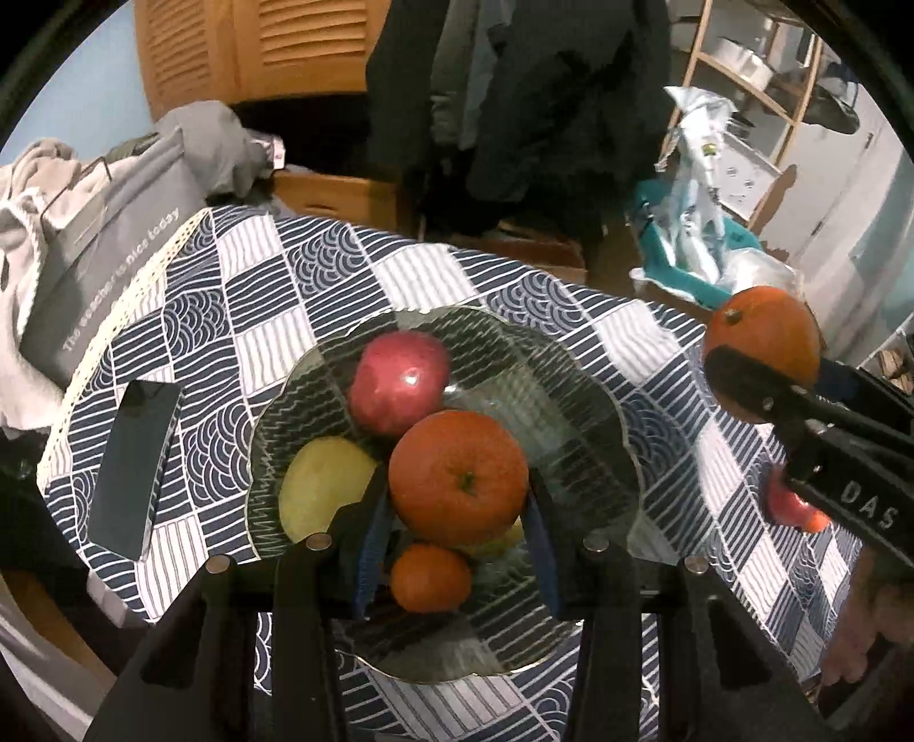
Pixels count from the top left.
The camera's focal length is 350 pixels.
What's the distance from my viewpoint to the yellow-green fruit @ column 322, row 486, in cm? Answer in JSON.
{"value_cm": 17.4}
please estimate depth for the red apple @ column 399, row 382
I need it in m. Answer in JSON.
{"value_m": 0.209}
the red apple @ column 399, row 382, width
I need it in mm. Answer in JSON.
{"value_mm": 58}
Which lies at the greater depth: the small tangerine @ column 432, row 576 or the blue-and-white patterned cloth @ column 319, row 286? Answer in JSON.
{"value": "blue-and-white patterned cloth"}
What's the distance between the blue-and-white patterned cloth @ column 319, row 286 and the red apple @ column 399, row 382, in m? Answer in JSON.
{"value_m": 0.164}
